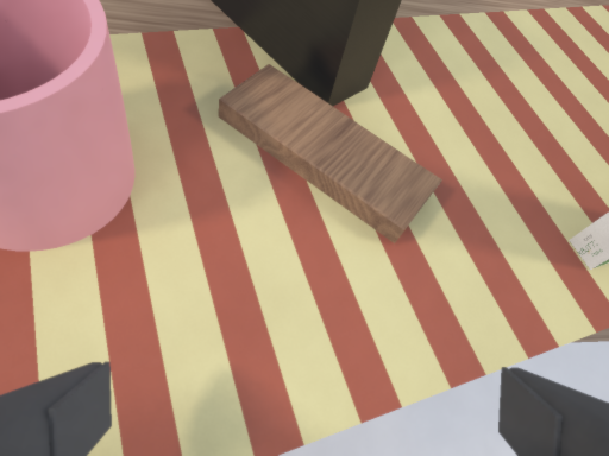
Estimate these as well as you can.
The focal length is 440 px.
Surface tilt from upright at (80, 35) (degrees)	0
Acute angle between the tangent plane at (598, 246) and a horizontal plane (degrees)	90
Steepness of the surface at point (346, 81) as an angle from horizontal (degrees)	90
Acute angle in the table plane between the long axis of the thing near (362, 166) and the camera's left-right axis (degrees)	37
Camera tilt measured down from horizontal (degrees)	58
